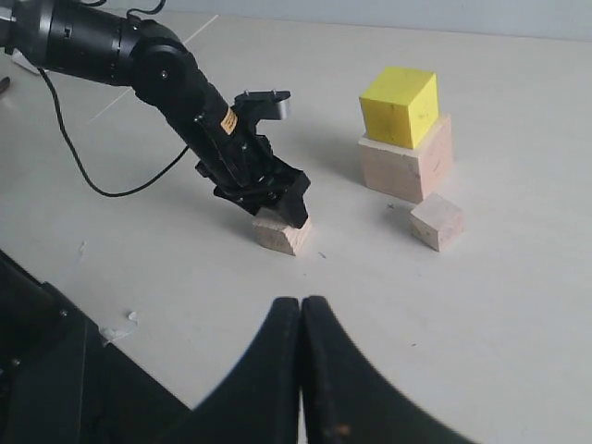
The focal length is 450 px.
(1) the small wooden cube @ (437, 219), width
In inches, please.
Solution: It measures about 2.1 inches.
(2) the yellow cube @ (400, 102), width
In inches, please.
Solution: It measures about 3.6 inches.
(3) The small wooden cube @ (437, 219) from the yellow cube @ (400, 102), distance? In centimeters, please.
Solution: They're about 13.0 centimeters apart.
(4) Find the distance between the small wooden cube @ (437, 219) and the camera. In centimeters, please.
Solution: It's about 48.6 centimeters away.
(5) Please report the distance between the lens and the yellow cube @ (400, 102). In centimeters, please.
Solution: I'd say 47.6 centimeters.
